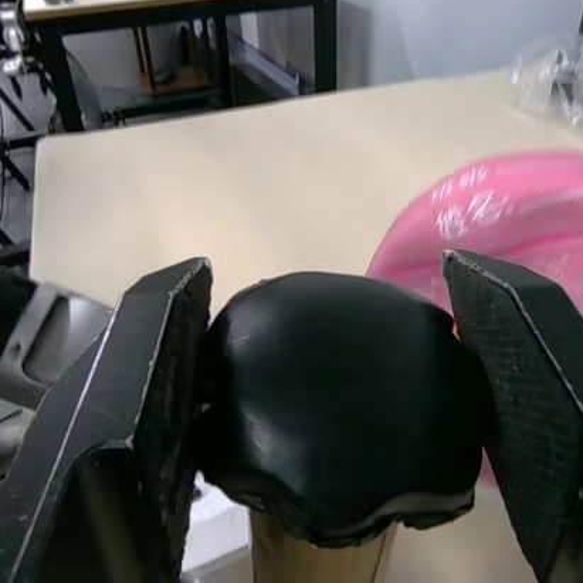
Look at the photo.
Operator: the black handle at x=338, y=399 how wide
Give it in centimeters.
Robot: 4.1 centimeters
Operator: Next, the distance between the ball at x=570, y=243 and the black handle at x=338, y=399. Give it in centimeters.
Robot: 19.8 centimeters
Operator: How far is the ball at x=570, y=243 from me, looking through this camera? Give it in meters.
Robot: 0.231 meters
